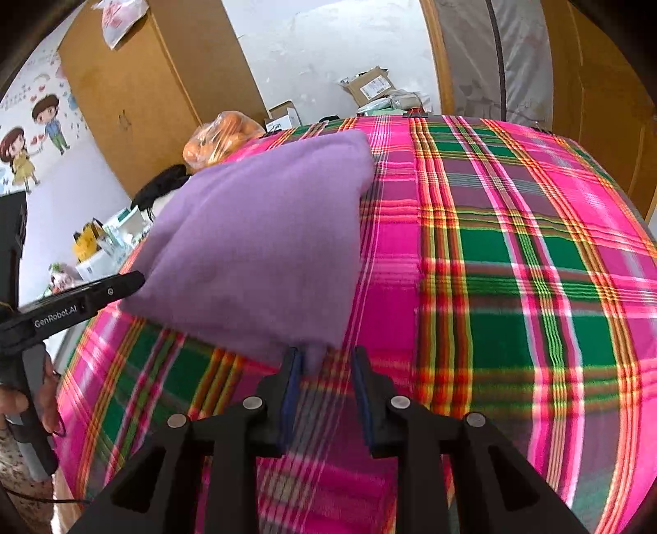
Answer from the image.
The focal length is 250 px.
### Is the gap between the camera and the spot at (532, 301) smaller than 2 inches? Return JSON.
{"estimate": false}

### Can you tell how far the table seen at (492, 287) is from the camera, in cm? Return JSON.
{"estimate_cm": 13.4}

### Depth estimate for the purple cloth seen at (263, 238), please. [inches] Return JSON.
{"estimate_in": 6.2}

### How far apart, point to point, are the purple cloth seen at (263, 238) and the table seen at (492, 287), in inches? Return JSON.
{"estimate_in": 5.9}

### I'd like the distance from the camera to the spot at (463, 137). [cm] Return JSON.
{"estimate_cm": 26.6}

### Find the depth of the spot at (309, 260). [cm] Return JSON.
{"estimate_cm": 15.1}

